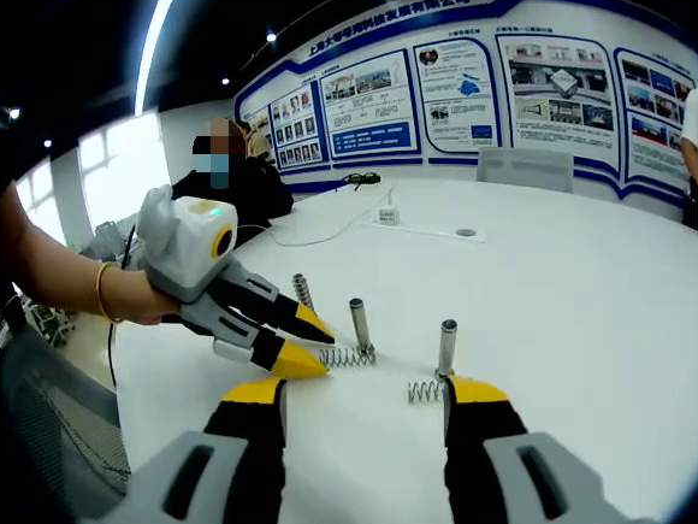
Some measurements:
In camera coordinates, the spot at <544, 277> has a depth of 27.0 centimeters.
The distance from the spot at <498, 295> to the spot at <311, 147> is 325.7 centimeters.
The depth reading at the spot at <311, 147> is 305.3 centimeters.
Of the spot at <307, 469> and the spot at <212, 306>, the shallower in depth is the spot at <307, 469>.
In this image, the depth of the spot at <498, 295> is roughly 26.3 centimeters.
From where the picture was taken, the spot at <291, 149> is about 332.2 centimeters away.
